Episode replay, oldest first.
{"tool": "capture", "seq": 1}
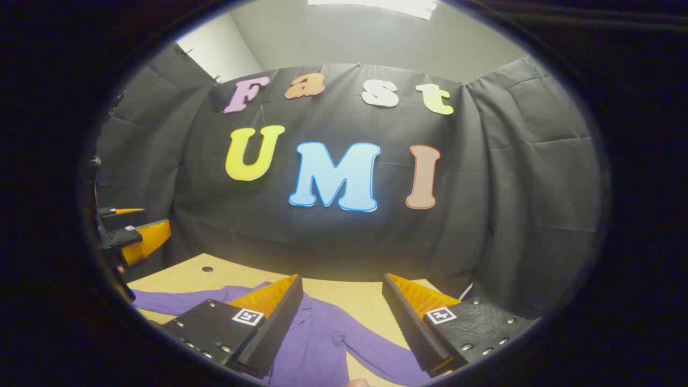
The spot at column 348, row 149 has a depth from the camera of 681 mm.
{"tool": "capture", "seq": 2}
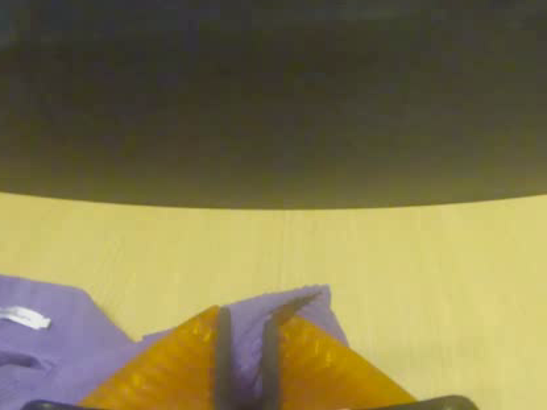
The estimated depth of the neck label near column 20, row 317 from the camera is 262 mm.
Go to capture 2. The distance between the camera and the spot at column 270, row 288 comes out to 293 mm.
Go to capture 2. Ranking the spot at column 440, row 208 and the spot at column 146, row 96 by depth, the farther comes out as the spot at column 440, row 208.
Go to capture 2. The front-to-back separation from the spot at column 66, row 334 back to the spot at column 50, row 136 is 70 mm.
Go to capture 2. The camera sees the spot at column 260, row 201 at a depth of 355 mm.
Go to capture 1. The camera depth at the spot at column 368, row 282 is 637 mm.
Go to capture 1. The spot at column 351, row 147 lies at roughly 669 mm from the camera.
